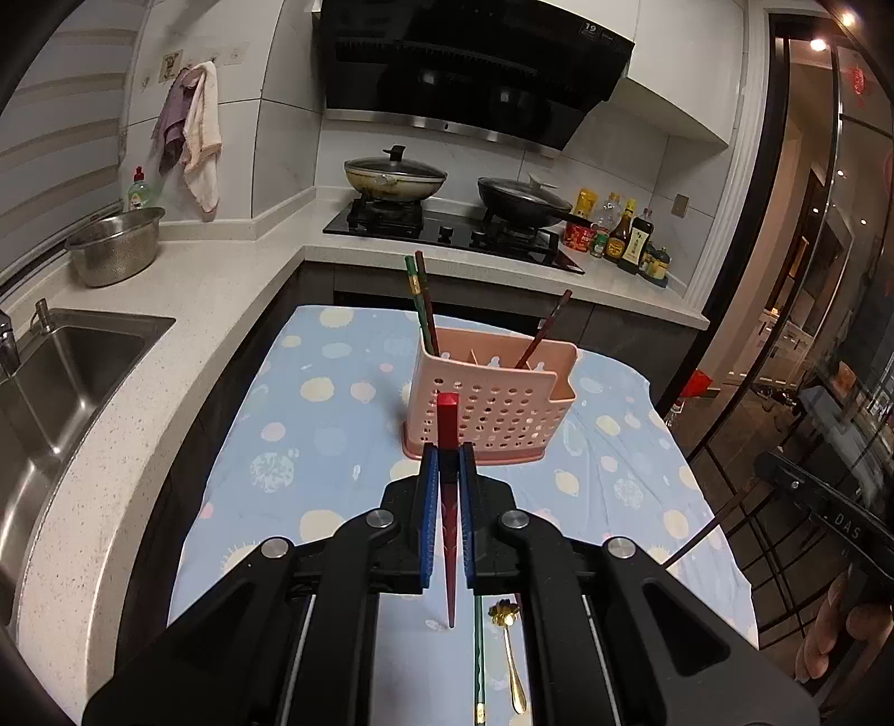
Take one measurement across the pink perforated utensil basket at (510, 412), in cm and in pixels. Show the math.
Actual size ≈ 15.8 cm
Edges: (485, 464), (496, 333)
Size in pixels = sqrt((496 - 485)^2 + (464 - 333)^2) = 131 px
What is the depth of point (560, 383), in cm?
41.1
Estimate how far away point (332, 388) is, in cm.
44.8
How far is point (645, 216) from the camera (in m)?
1.062
